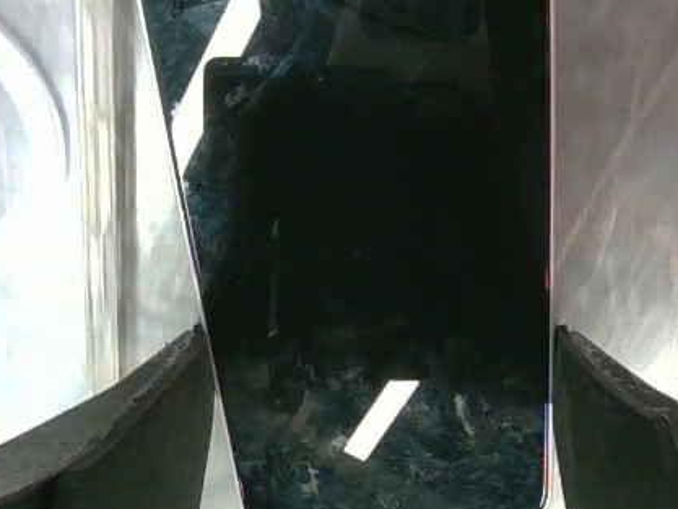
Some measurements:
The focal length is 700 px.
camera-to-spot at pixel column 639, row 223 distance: 14.1 centimeters.
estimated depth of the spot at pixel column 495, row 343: 14.2 centimeters.
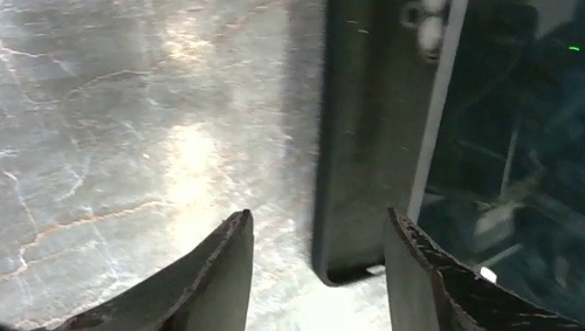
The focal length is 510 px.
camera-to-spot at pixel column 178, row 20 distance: 17.7 centimeters.
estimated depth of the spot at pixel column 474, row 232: 17.7 centimeters.
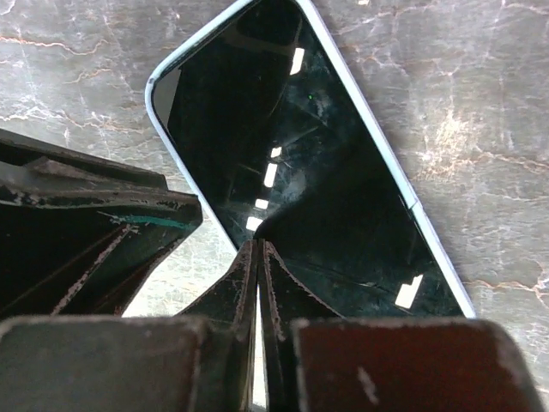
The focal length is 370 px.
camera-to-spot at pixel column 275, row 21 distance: 12.7 centimeters.
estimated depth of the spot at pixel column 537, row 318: 14.5 centimeters.
